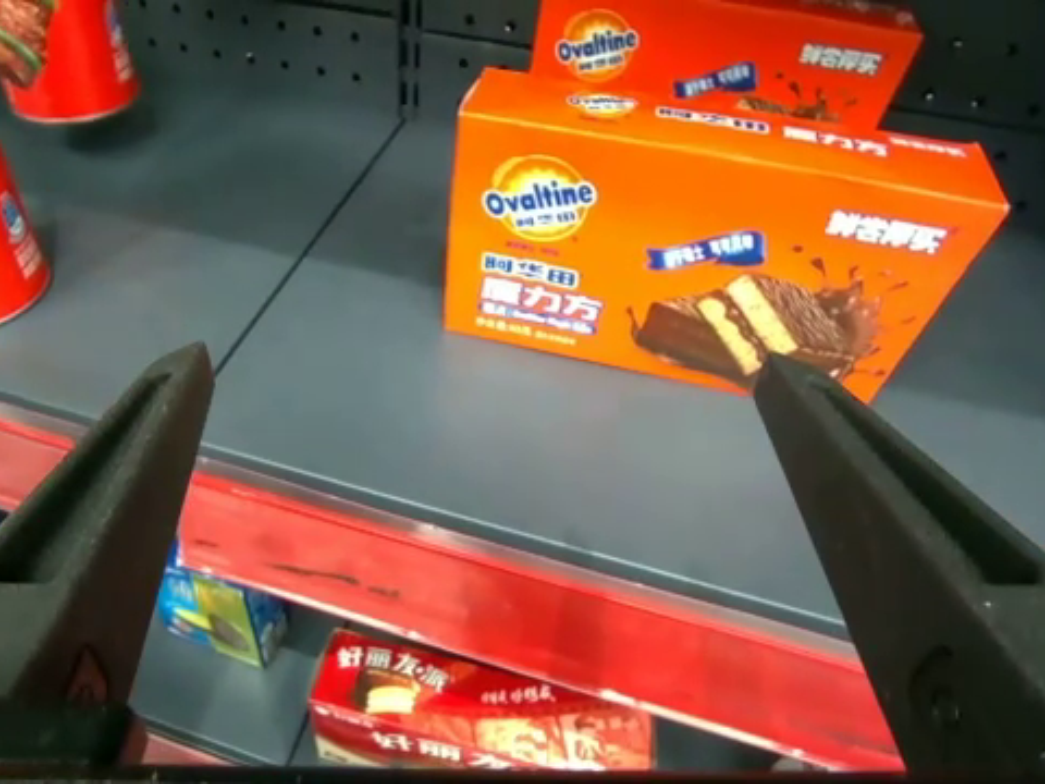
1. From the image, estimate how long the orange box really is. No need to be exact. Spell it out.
seventeen centimetres
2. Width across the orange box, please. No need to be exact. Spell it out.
ten centimetres
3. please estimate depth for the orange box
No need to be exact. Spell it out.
twenty-four centimetres
